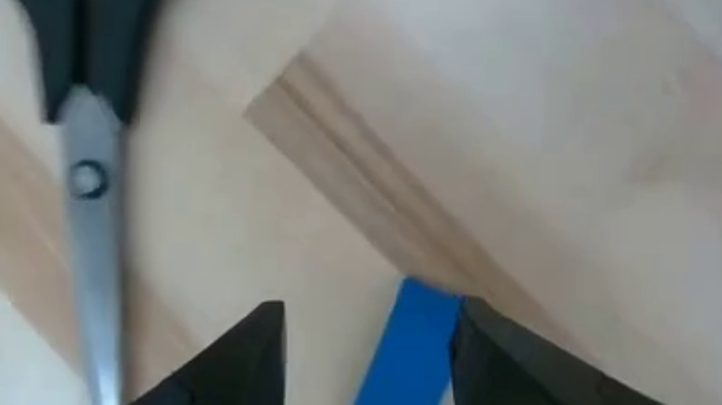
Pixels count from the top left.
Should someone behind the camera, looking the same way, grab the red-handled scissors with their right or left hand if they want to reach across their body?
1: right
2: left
1
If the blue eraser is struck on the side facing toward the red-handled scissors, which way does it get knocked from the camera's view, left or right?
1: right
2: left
1
